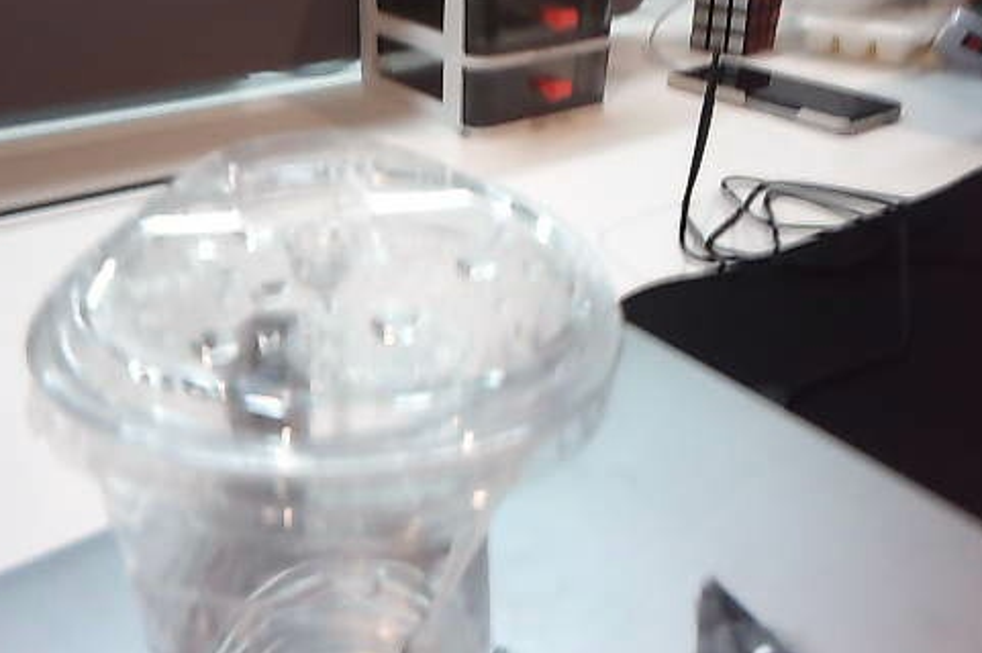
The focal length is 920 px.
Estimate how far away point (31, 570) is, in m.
0.256
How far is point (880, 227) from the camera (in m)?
0.502
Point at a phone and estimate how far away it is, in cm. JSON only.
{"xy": [842, 111], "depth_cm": 67.4}
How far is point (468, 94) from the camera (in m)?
0.636
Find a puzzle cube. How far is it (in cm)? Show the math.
Pixel: (738, 9)
Edges: (695, 11), (777, 20)
Apparent span = sqrt((777 - 695)^2 + (20 - 11)^2) = 82 px
Real span: about 7.2 cm
Depth = focal length * real span / apparent span = 920 * 7.2 / 82 = 80.8 cm
